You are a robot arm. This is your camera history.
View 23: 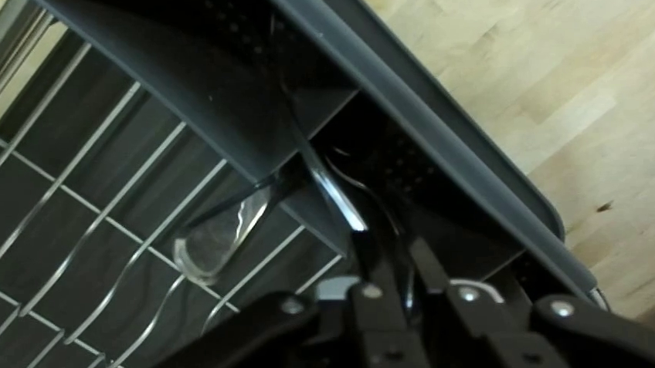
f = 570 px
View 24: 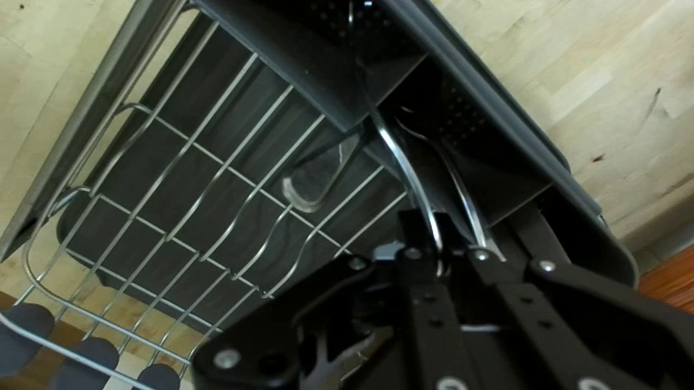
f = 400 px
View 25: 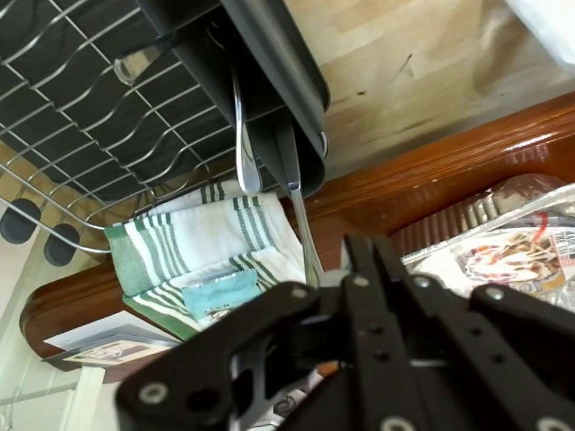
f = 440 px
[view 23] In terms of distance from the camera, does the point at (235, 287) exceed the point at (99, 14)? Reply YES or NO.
YES
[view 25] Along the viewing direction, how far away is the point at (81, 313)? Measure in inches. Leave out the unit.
24.7
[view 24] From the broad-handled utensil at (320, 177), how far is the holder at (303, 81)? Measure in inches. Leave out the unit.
5.8
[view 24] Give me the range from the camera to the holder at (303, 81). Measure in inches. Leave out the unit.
7.0
